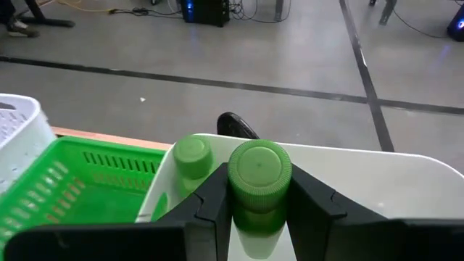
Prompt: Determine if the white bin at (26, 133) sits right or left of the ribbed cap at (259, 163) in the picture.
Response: left

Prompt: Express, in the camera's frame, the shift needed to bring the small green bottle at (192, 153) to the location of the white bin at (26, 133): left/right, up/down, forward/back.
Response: left: 12.9 cm, up: 1.1 cm, forward: 3.5 cm

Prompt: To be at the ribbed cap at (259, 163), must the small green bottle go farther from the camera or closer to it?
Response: closer

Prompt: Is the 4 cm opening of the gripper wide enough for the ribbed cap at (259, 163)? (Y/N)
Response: Y

